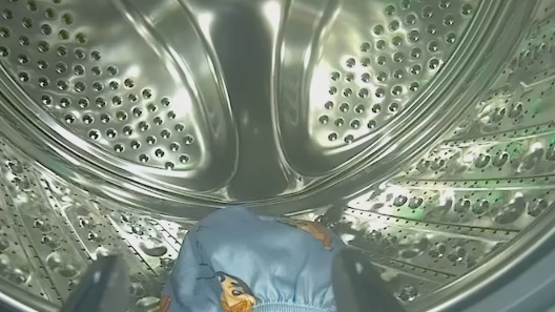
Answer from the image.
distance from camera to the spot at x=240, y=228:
13.0 inches
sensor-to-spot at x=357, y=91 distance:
17.9 inches
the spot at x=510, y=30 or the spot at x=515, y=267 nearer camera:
the spot at x=515, y=267
